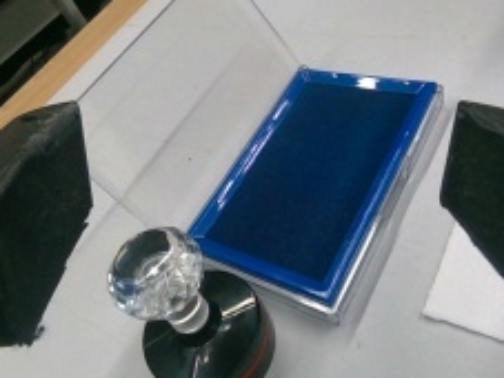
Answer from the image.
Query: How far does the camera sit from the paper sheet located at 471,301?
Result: It's roughly 18.9 centimetres from the lens.
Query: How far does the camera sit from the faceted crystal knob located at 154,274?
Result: It's roughly 16.0 centimetres from the lens.
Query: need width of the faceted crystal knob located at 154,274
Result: Roughly 3.1 centimetres.
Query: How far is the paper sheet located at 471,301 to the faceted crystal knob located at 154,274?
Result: I get 12.5 centimetres.
